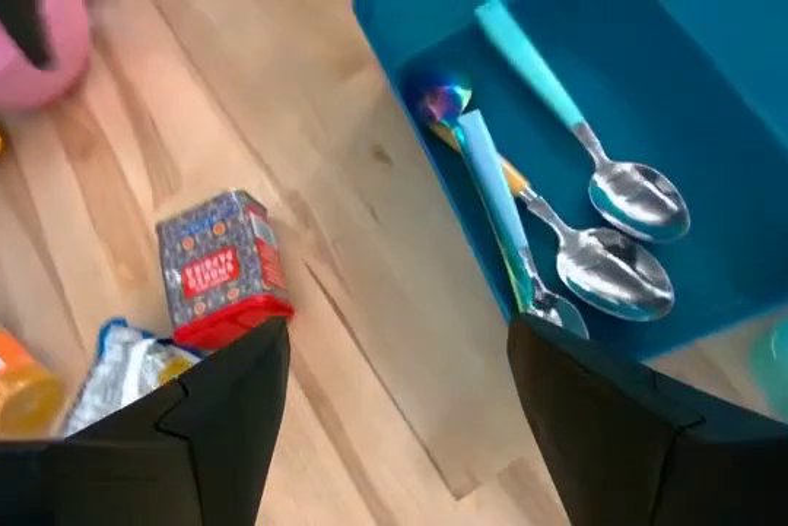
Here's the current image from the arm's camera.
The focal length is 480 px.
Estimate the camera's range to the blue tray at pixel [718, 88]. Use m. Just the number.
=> 0.268
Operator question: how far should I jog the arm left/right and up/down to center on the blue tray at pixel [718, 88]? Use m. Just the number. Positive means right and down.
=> 0.189, -0.053
